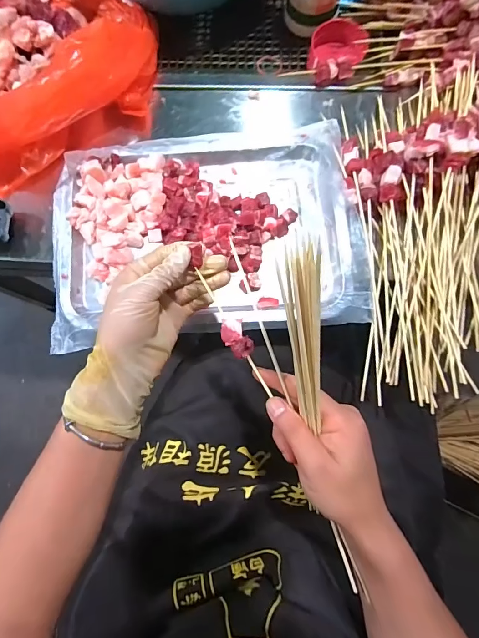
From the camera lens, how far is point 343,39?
1.457 feet

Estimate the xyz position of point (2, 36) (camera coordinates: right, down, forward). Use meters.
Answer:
(-0.267, -0.317, 0.361)

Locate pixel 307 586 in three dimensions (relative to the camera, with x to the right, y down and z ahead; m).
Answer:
(0.057, 0.247, 0.354)

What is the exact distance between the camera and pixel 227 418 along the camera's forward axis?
40.0cm

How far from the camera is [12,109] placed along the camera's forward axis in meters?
0.32

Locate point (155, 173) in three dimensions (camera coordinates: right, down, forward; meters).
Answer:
(-0.097, -0.163, 0.388)

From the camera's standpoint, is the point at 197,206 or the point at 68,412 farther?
the point at 197,206

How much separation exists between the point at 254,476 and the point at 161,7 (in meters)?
0.56

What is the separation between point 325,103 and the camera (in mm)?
426

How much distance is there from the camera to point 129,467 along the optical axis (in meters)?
0.44

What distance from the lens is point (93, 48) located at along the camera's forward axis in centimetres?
34.4

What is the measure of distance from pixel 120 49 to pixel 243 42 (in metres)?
0.18

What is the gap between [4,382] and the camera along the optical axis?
0.89m

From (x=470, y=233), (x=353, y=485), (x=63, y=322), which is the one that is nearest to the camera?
(x=353, y=485)

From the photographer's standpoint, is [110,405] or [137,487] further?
[137,487]

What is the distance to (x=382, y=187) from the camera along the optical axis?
0.38 metres

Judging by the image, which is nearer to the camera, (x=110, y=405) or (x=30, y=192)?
(x=110, y=405)

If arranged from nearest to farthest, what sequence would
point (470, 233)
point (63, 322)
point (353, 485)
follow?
point (353, 485)
point (63, 322)
point (470, 233)

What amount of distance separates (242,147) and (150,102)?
0.13 metres

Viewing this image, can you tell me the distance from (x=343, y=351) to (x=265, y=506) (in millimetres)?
198

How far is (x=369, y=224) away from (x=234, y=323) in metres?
0.21

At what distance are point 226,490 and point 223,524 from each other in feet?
0.10

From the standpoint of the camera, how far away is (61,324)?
357 millimetres
